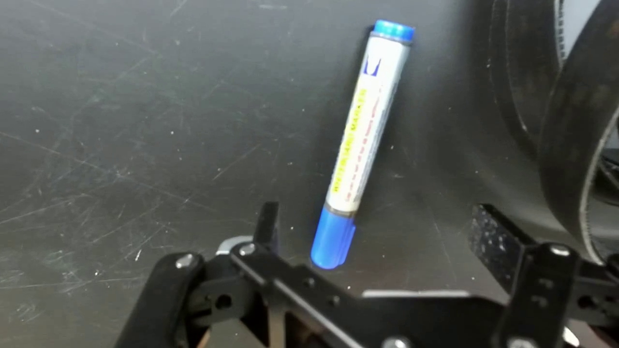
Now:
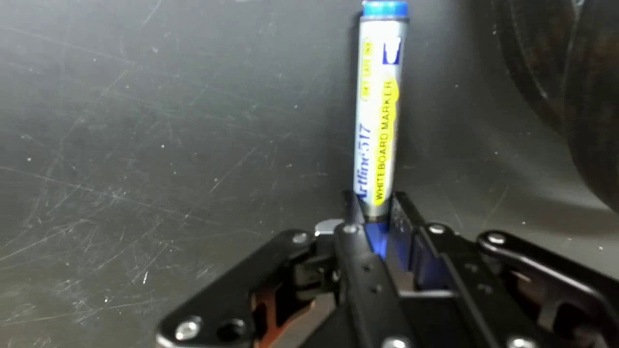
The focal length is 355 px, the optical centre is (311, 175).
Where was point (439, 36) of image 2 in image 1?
[440, 63]
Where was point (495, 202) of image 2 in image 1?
[470, 215]
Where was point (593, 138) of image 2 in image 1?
[561, 173]
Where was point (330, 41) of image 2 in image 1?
[342, 55]
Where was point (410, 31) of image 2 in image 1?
[412, 55]
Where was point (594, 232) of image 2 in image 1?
hidden
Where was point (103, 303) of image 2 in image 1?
[93, 276]
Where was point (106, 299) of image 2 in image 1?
[96, 273]
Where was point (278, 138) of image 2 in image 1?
[282, 137]
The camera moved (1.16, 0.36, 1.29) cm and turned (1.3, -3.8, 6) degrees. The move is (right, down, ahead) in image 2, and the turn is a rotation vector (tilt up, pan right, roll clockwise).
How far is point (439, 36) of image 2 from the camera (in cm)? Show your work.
Same point in image 1: (440, 63)
Lens distortion: small
With the camera's turn undone = (440, 63) rotated by (-1.3, 3.8, -6) degrees = (454, 55)
Parallax in y = 55 − 36 = 19 px
Pixels from centre = 55 − 175 = -120 px
Depth = (focal length × move down − pixels from centre × move ahead) ÷ parallax = (355 × 0.36 − (-120) × 1.29) ÷ 19 = (127.8 − (-154.8)) ÷ 19 = 282.6 ÷ 19 = 14.9 cm
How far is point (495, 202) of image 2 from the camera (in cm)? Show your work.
Same point in image 1: (470, 215)
Lens distortion: small
With the camera's turn undone = (470, 215) rotated by (-1.3, 3.8, -6) degrees = (503, 206)
Parallax in x = 503 − 495 = 8 px, too small to triangulate
Estimated depth ≈ 18.4 cm
